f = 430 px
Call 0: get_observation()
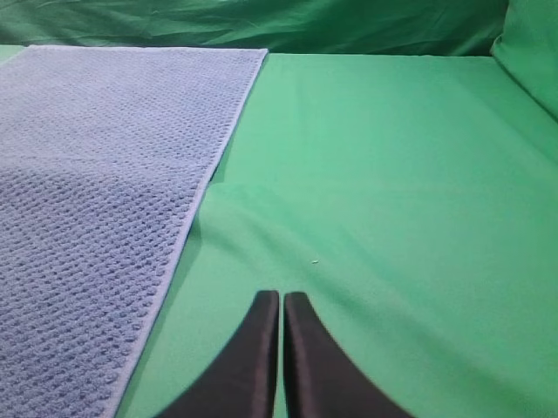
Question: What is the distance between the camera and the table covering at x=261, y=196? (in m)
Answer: 0.378m

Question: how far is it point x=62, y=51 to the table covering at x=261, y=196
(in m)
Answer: 0.530m

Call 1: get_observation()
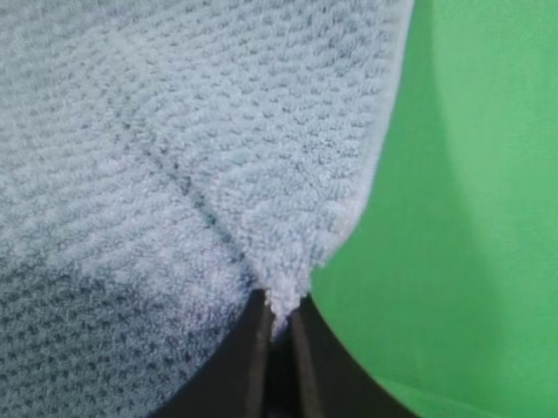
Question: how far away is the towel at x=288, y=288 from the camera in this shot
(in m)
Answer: 0.115m

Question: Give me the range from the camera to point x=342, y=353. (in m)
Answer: 0.086m

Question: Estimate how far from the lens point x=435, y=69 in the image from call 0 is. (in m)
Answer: 0.598m

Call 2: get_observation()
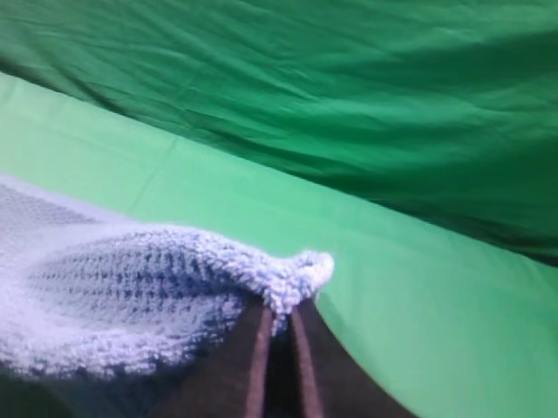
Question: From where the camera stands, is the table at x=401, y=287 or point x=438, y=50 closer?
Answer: point x=438, y=50

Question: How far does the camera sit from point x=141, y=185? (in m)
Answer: 0.489m

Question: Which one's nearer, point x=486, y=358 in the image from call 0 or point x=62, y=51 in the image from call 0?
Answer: point x=486, y=358 in the image from call 0

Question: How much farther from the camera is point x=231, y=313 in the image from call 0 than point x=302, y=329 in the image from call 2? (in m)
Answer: 0.185m

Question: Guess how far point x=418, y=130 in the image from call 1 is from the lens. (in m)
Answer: 0.184m

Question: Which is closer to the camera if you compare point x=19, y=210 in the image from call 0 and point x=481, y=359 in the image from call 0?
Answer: point x=481, y=359 in the image from call 0

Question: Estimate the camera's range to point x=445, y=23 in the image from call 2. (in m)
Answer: 0.358m

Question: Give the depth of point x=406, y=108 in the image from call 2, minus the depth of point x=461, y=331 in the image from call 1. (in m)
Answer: 0.244m

